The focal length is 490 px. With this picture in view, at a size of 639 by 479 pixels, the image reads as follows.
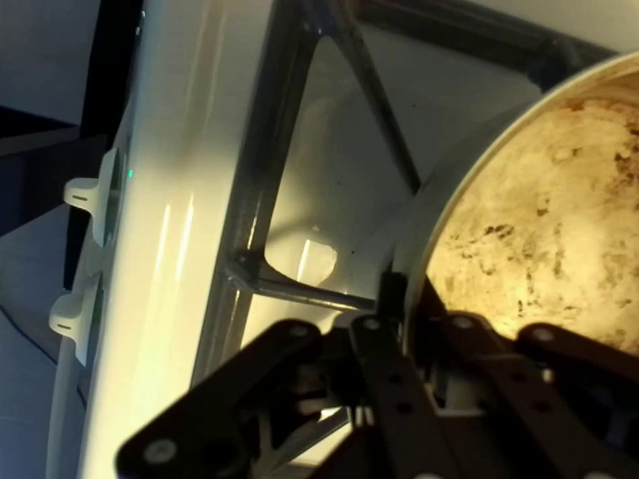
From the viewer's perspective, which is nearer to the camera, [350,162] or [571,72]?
[571,72]

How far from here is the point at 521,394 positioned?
3.62 inches

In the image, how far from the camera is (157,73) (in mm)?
192

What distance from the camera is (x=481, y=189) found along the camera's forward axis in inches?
7.35

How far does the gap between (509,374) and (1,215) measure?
63.6 centimetres

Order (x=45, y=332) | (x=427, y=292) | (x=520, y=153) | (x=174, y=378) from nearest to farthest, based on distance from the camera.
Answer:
1. (x=427, y=292)
2. (x=520, y=153)
3. (x=174, y=378)
4. (x=45, y=332)

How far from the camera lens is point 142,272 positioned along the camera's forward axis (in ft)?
0.71

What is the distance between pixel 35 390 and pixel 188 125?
1284mm

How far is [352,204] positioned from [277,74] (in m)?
0.08

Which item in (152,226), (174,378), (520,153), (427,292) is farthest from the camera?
(174,378)

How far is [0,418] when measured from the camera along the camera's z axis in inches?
48.55

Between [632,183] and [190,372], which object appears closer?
[632,183]

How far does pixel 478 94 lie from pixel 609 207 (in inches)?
3.20

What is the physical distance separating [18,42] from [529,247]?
1.10 meters

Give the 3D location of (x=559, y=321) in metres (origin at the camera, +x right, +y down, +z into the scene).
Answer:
(0.101, 0.035, 0.207)

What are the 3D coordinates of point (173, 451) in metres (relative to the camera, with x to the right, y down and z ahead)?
(-0.025, 0.037, 0.084)

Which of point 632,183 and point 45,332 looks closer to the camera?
point 632,183

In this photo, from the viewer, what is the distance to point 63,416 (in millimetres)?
393

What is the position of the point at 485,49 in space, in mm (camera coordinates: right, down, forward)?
(71, -81, 211)

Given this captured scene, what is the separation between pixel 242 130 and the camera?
0.20 meters

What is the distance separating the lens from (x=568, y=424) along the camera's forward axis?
0.08 meters

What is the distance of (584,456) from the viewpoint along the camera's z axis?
0.242 ft

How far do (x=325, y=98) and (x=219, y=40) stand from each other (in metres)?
0.06
